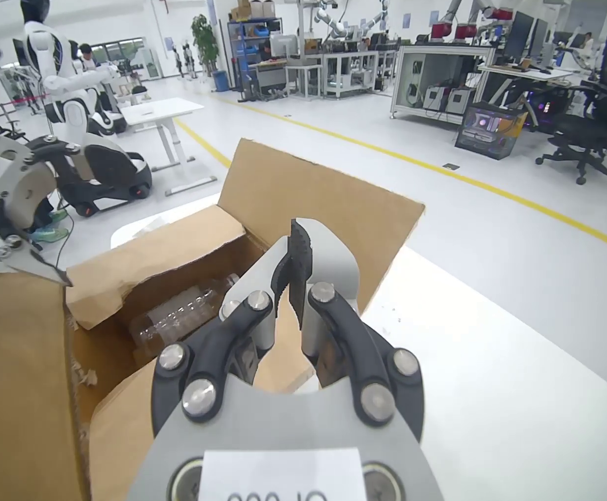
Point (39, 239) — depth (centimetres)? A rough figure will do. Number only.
155
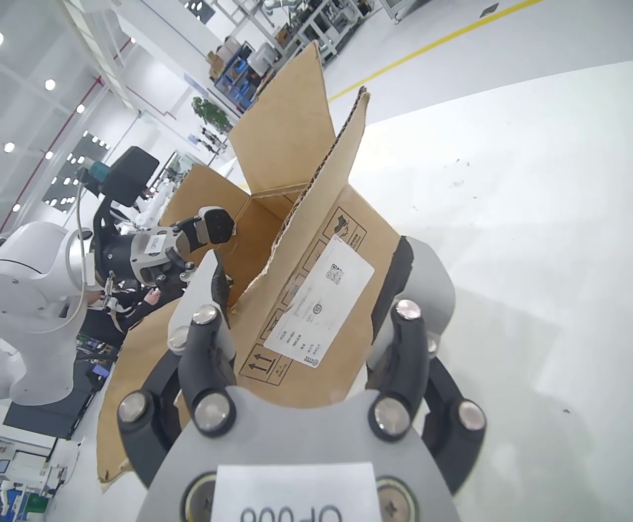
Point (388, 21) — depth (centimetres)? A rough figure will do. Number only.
295
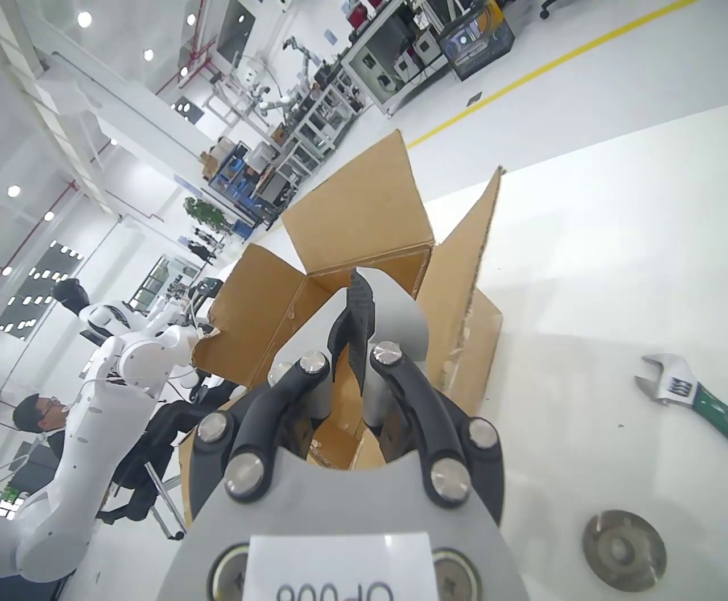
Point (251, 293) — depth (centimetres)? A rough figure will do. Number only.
48
